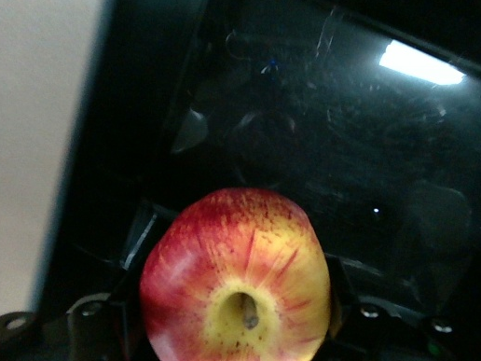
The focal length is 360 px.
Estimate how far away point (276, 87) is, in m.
0.221
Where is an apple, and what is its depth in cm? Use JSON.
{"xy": [236, 283], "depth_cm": 12.1}
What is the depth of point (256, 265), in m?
0.120
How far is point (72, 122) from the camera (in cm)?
23.6
